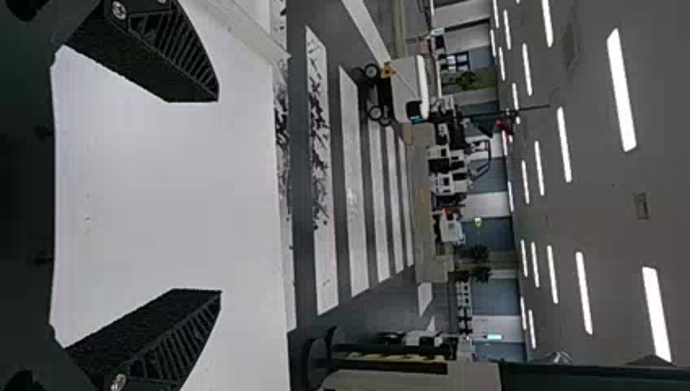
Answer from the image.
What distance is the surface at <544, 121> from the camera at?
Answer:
~7.13 m
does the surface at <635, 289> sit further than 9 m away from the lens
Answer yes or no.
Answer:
No
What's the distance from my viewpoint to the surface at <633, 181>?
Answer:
~3.55 m
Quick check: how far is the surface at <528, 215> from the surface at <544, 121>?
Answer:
~4.10 m
